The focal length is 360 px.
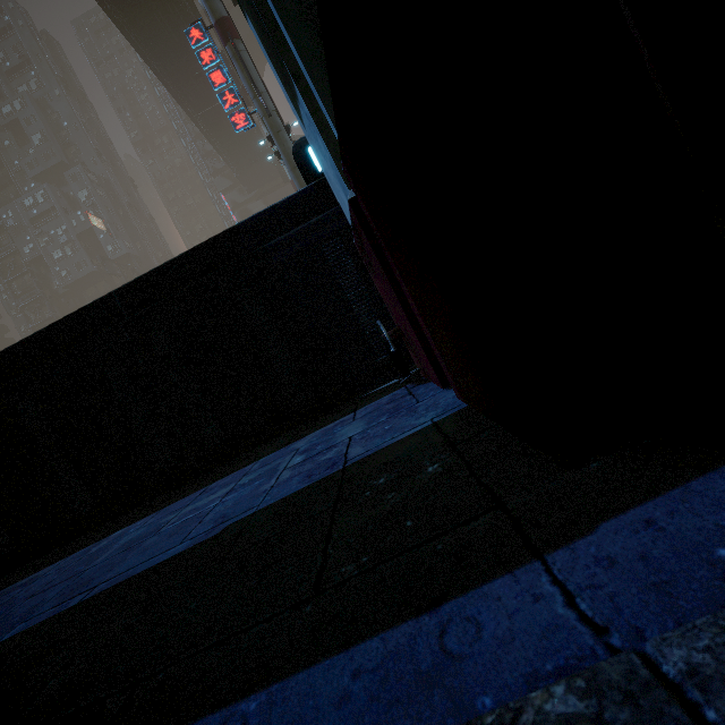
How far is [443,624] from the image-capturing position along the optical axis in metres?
0.53

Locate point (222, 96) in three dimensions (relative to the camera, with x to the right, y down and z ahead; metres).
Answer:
(-6.45, -12.24, 16.70)

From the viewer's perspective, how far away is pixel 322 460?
1799mm

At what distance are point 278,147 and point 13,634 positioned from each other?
18491mm

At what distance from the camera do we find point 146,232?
6475cm

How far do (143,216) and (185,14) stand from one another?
147ft

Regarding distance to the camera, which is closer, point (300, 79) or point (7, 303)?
point (300, 79)

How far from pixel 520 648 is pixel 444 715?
115 millimetres

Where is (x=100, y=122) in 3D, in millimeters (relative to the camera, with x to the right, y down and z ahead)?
(-48063, -43911, 66438)

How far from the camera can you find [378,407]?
242cm

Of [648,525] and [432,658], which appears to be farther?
[648,525]

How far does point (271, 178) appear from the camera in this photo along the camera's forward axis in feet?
175

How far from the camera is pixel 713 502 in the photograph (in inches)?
19.7

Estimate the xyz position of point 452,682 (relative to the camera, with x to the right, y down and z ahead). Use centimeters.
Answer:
(11, 39, 44)

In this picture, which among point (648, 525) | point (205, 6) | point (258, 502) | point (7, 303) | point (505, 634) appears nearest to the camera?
point (505, 634)

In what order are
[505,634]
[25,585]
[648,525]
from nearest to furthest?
1. [505,634]
2. [648,525]
3. [25,585]

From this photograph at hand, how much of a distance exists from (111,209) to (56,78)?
74.7 ft

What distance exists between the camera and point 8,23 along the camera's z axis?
57469 millimetres

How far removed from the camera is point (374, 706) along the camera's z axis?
46cm

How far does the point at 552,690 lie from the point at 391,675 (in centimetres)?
22

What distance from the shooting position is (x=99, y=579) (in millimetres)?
1720

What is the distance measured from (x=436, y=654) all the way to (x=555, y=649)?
153mm

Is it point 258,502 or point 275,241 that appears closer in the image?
point 258,502
